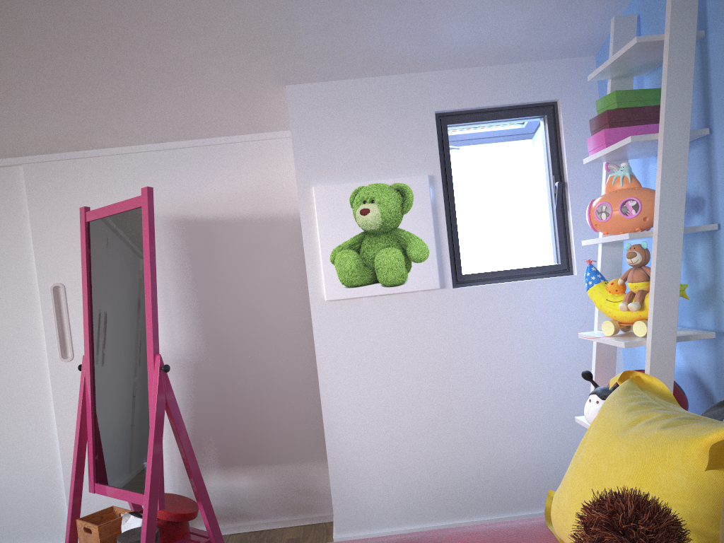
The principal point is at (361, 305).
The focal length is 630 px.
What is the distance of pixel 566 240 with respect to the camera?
251cm

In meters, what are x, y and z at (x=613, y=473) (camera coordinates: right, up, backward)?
(0.43, -0.29, -1.07)

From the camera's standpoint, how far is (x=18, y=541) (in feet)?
9.21

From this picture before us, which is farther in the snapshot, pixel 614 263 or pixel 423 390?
pixel 423 390

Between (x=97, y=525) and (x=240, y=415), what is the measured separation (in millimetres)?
725

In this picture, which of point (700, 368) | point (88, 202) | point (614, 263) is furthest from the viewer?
point (88, 202)

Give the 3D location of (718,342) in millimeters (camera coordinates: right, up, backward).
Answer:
(1050, -108, -1842)

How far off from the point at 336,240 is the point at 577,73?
114 cm

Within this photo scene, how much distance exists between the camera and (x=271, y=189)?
109 inches

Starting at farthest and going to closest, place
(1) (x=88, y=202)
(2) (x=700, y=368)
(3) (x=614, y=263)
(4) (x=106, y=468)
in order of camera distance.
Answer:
(1) (x=88, y=202) → (4) (x=106, y=468) → (3) (x=614, y=263) → (2) (x=700, y=368)

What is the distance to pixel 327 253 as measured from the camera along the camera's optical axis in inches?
94.9

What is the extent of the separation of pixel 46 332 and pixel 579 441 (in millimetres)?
2310

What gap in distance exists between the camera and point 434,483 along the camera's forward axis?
2480 millimetres

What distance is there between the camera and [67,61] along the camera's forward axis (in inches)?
82.5

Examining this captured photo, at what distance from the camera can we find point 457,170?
250 cm

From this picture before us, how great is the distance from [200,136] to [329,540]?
1.81 m

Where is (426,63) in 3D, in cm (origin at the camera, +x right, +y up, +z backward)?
(24, 91, -236)

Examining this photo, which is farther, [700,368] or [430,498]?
[430,498]

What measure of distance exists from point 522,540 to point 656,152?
51.9 inches

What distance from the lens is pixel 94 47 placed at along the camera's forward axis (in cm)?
204

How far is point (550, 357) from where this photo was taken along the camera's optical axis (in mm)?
2478

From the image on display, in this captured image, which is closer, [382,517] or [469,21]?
[469,21]

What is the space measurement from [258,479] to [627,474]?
2.06 meters
